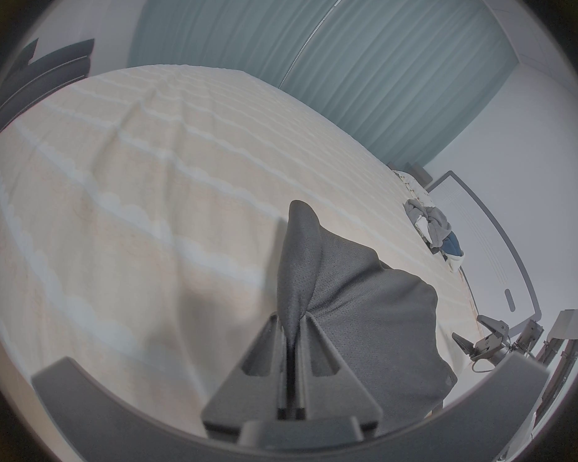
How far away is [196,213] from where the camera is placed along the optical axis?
0.122m

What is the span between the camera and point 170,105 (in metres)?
0.178

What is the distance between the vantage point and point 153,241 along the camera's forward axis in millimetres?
88

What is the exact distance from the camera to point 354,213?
27.4 cm

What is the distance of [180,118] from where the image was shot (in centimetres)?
17.3

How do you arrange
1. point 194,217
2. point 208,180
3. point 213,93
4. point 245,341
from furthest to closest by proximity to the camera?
point 213,93, point 208,180, point 194,217, point 245,341

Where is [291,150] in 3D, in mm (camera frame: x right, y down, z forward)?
(4, -153, 287)

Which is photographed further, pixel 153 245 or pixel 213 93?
pixel 213 93

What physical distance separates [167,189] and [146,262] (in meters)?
0.068

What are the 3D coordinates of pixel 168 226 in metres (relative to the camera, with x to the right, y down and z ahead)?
(-0.089, -0.003, 0.101)

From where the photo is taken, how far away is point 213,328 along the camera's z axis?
0.081m

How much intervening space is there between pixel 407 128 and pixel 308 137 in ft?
4.925

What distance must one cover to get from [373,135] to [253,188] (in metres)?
1.624

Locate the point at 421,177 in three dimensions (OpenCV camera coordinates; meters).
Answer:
(1.389, -0.562, 1.338)

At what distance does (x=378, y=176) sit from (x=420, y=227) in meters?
0.289

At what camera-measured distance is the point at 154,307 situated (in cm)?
6.9

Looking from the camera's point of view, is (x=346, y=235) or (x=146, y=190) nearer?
(x=146, y=190)

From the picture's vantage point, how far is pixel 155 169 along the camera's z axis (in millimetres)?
119

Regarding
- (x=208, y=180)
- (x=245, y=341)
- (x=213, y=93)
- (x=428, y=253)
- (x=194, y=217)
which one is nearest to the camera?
(x=245, y=341)

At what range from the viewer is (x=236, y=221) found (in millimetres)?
139

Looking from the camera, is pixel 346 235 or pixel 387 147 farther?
pixel 387 147

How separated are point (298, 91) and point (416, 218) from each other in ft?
4.189

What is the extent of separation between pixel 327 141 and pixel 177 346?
1.956 feet
